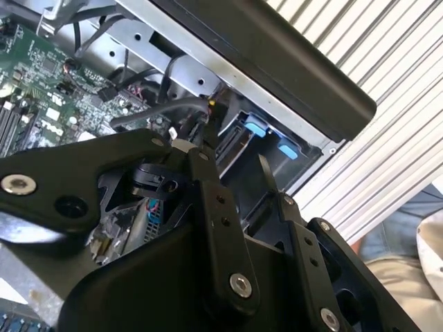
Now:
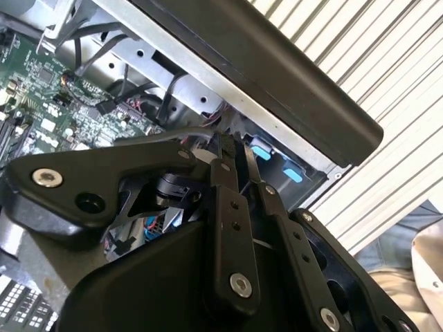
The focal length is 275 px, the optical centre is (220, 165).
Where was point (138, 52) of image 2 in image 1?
[136, 36]
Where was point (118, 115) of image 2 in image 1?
[120, 103]
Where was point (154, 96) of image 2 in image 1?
[154, 83]
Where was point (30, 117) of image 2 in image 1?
[36, 107]
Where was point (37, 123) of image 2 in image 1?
[42, 112]
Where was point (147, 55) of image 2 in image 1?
[144, 39]
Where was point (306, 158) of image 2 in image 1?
[301, 134]
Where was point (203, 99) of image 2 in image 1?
[201, 82]
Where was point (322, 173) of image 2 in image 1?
[316, 148]
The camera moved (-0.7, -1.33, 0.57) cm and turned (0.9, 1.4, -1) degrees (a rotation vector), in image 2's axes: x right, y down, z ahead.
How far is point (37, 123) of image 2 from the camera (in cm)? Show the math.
Match in image 1: (42, 112)
Lens distortion: small
Corrected for the turn = (42, 112) rotated by (-0.9, -1.4, 1) degrees = (34, 112)
Parallax in y = 112 - 123 = -11 px
Pixels from centre = 112 - 165 = -53 px
Depth = (focal length * move down - pixels from centre * move ahead) / parallax = (275 * (-1.33) - (-53) * 0.57) / (-11) = (-365.75 - (-30.21)) / (-11) = -335.54 / (-11) = 30.5 cm
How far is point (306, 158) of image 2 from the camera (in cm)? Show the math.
Match in image 1: (301, 134)
Lens distortion: small
Corrected for the turn = (301, 134) rotated by (-0.9, -1.4, 1) degrees = (294, 140)
Parallax in y = 140 - 158 = -18 px
Pixels from centre = 140 - 165 = -25 px
Depth = (focal length * move down - pixels from centre * move ahead) / parallax = (275 * (-1.33) - (-25) * 0.57) / (-18) = (-365.75 - (-14.25)) / (-18) = -351.5 / (-18) = 19.5 cm
